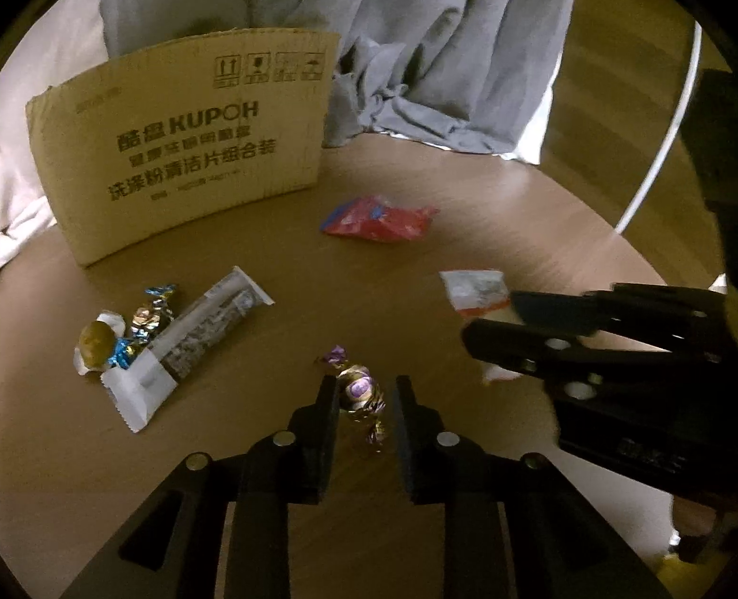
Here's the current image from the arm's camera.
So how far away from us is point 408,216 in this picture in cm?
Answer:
20.5
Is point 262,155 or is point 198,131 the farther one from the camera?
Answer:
point 262,155
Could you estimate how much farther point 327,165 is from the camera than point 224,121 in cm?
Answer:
14.5
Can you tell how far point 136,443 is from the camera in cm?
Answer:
9.4
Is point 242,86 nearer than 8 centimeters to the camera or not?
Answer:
no
